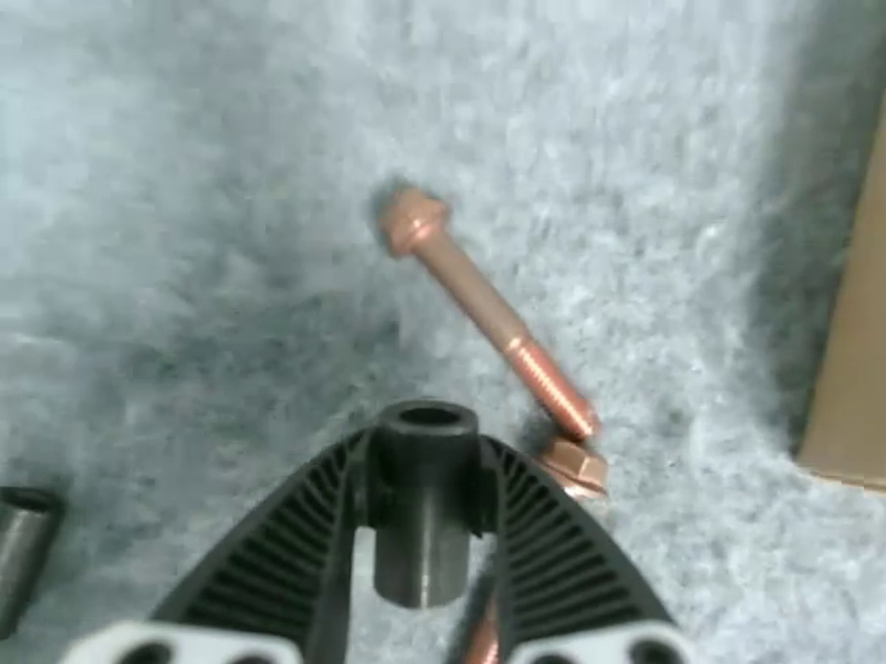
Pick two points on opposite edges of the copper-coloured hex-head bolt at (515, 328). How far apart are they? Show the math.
Physical size: about 7.2 cm
Edges: (393, 201), (594, 410)
Apparent size = sqrt((594 - 393)^2 + (410 - 201)^2) = 290 px
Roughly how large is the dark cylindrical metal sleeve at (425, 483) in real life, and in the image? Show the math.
Physical size: about 3.9 cm
Edges: (425, 400), (427, 606)
Apparent size = sqrt((427 - 425)^2 + (606 - 400)^2) = 206 px
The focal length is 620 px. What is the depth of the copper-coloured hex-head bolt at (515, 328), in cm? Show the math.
Distance from the camera = focal length * physical size / apparent size = 620 * 7.2 / 290 = 15.4 cm
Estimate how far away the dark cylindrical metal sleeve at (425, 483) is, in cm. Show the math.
Distance from the camera = focal length * physical size / apparent size = 620 * 3.9 / 206 = 11.7 cm
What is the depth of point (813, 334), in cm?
15.7
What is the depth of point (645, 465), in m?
0.15
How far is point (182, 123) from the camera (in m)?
0.17
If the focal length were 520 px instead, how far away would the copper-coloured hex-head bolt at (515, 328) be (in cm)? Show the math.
Distance from the camera = focal length * physical size / apparent size = 520 * 7.2 / 290 = 12.9 cm
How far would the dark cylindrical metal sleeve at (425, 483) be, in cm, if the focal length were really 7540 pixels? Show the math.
Distance from the camera = focal length * physical size / apparent size = 7540 * 3.9 / 206 = 142.7 cm
